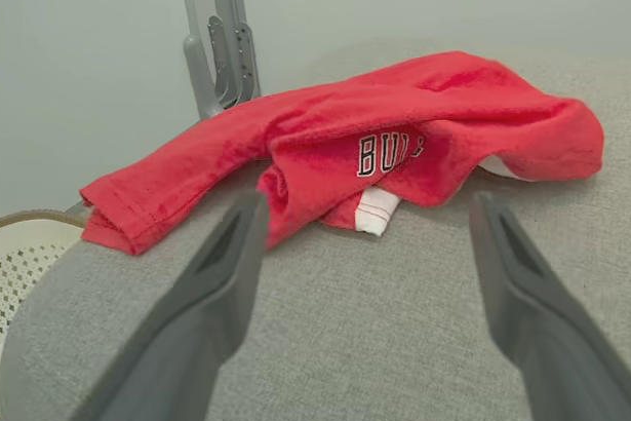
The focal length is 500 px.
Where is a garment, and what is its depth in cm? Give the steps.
Pixel: (364, 126)
Endpoints: (94, 208), (580, 100)
Size in pixels = sqrt((580 - 94)^2 + (208 - 100)^2) = 498 px
Real size: about 29.6 cm
Depth = focal length * real size / size in pixels = 500 * 29.6 / 498 = 29.7 cm
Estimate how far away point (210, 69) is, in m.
0.994
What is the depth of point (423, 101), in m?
0.289
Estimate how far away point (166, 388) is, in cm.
6.6
